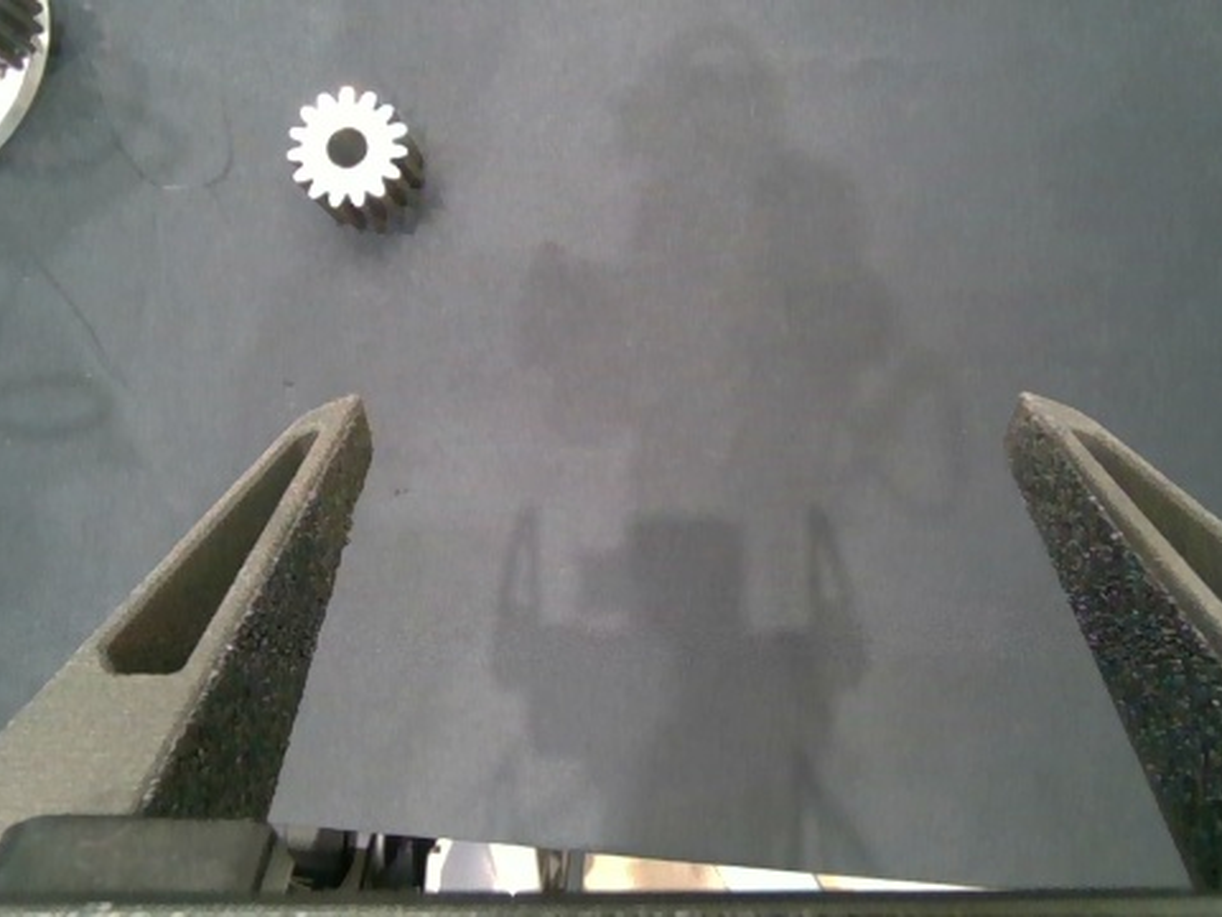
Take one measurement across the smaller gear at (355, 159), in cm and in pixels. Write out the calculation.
Physical span ≈ 4.0 cm
Edge pixels: (320, 203), (393, 114)
Span in pixels = √((393 - 320)² + (203 - 114)²) = 115 px
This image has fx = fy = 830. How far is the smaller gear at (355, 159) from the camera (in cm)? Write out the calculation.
Distance = focal length · physical span / span in pixels = 830 · 4.0 / 115 = 28.9 cm
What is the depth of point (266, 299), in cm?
31.0
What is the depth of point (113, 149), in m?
0.32
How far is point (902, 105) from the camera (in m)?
0.31
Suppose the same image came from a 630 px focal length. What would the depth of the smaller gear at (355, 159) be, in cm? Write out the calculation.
Distance = focal length · physical span / span in pixels = 630 · 4.0 / 115 = 21.9 cm
